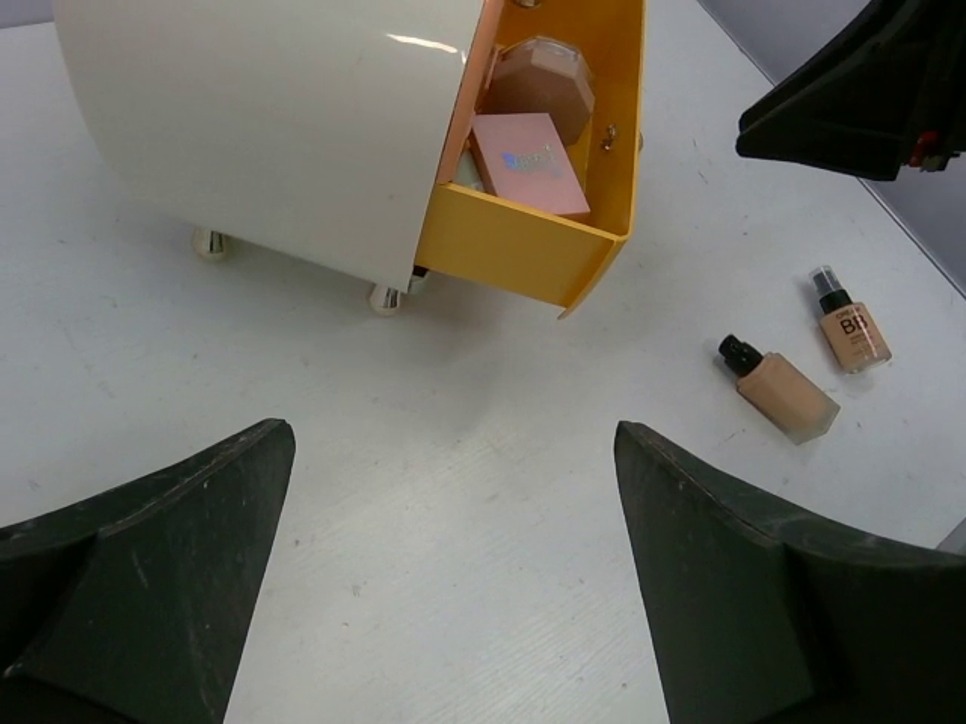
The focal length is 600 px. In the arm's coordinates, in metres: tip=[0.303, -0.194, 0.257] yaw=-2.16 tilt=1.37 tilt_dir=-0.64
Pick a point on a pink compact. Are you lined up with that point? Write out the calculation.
Pink compact: at (518, 147)
Going straight down, the gripper lands at: (363, 573)
Gap right in the picture ~ 0.053 m
Gap up in the picture ~ 0.210 m
Picture right, in the arm's axes = (cos(yaw), sin(yaw)) = (cos(-2.16), sin(-2.16)) = (-0.556, -0.831)
Picture up, in the arm's axes = (-sin(yaw), cos(yaw)) = (0.831, -0.556)
Move = gap right * picture right + gap up * picture up = 0.053 * (-0.556, -0.831) + 0.210 * (0.831, -0.556) = (0.145, -0.161) m
Goal = tip + move = (0.303, -0.194) + (0.145, -0.161) = (0.448, -0.355) m
Length of the move = sqrt(0.145**2 + (-0.161)**2) = 0.217 m
Lined up (within 0.02 m)? 0.217 >= 0.02, so no
